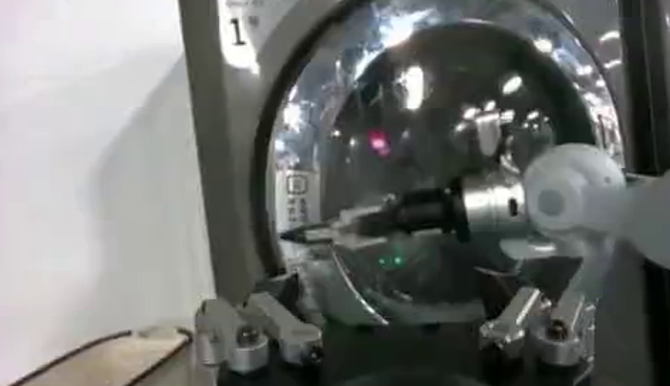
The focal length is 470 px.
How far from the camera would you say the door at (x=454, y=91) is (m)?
It's roughly 0.63 m from the lens.
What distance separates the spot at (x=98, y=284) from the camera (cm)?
About 127 cm from the camera.
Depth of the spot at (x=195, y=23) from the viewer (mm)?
Looks like 561 mm.
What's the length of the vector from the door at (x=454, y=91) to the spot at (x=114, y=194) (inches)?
The distance is about 39 in.
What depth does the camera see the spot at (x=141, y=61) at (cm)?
127 cm.
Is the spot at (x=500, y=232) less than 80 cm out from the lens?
Yes
